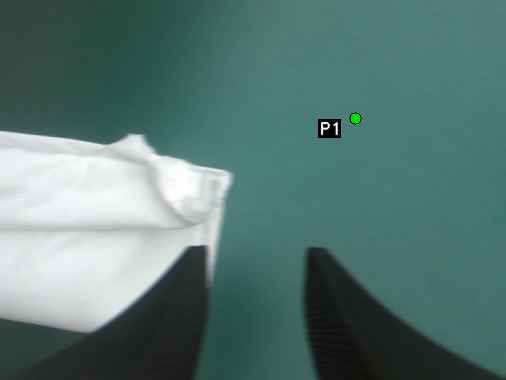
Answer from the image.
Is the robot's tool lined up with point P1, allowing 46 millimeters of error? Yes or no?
no
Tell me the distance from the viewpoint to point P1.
Around 360 millimeters.
